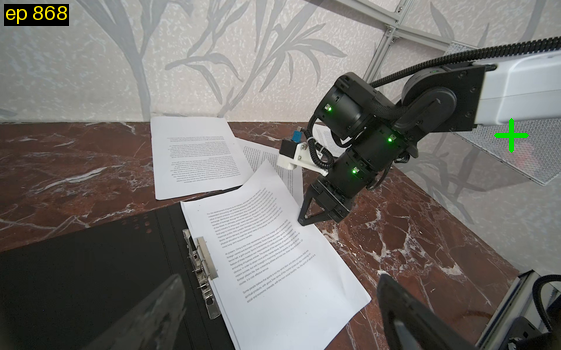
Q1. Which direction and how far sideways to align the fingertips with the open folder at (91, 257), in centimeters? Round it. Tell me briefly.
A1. From here, 27 centimetres to the left.

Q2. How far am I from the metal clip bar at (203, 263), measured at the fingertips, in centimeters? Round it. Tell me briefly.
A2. About 25 centimetres.

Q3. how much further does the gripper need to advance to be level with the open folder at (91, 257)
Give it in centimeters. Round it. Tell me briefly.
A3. Estimated 14 centimetres.

